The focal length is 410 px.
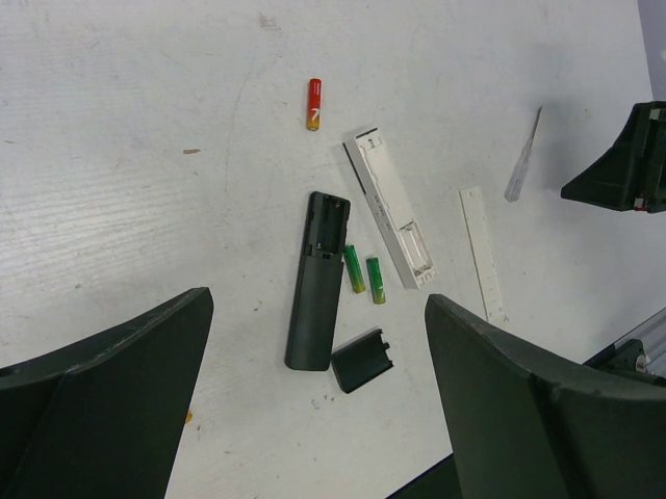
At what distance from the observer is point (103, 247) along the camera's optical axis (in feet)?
0.915

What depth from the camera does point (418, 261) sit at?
391 mm

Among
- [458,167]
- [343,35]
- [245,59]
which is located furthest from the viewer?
[458,167]

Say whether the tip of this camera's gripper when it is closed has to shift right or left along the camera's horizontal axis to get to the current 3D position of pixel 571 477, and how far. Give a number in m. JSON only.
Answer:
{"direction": "right", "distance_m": 0.042}

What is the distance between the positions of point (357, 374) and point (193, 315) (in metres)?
0.258

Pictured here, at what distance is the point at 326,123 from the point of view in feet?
1.187

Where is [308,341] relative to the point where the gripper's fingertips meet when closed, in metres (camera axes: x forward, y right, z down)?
(0.187, -0.013, 0.054)

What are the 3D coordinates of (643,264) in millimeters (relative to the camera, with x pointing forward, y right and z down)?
(606, 469, 16)

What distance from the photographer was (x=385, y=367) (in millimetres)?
379

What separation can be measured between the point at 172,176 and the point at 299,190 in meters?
0.102

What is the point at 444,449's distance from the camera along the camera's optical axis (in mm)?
418

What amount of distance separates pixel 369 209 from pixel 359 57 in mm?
142

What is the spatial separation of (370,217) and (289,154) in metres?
0.095

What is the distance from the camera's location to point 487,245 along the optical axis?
0.450 meters

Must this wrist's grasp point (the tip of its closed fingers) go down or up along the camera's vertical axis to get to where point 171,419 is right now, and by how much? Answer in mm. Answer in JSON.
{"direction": "down", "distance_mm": 30}

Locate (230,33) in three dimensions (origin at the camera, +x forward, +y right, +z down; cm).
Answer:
(32.3, -8.0, -17.6)

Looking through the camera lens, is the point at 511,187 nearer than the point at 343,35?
No

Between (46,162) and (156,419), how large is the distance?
23.5 centimetres

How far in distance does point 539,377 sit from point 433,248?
0.350 m

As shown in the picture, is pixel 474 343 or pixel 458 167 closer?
pixel 474 343

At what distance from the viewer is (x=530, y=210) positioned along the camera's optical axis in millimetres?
487

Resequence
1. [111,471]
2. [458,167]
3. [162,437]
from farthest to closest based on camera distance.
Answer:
[458,167]
[162,437]
[111,471]

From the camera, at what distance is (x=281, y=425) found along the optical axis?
33.7 centimetres

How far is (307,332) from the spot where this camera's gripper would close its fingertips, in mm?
193

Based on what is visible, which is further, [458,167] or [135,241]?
[458,167]

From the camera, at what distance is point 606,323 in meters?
0.558

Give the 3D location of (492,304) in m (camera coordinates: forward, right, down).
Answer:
(0.452, 0.179, 0.055)
